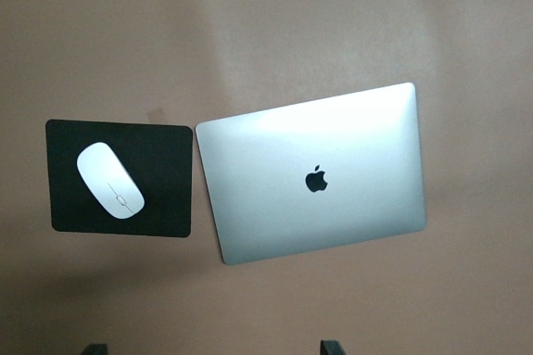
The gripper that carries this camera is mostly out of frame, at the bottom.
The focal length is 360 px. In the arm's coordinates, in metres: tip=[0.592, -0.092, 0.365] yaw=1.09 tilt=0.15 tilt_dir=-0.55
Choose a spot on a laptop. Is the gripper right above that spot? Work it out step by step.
Laptop: pixel (322, 173)
Going straight down, the gripper lands at: (234, 197)
Gap right in the picture: about 0.124 m
Gap up in the picture: about 0.033 m
Picture right, in the arm's axes = (cos(yaw), sin(yaw)) = (cos(1.09), sin(1.09)) = (0.462, 0.887)
Picture up, in the arm's axes = (-sin(yaw), cos(yaw)) = (-0.887, 0.462)
Move = gap right * picture right + gap up * picture up = 0.124 * (0.462, 0.887) + 0.033 * (-0.887, 0.462) = (0.028, 0.125) m
Goal = tip + move = (0.592, -0.092) + (0.028, 0.125) = (0.620, 0.033) m
Distance to move = sqrt(0.028^2 + 0.125^2) = 0.128 m
Lined up (within 0.02 m)? 0.128 >= 0.02, so no
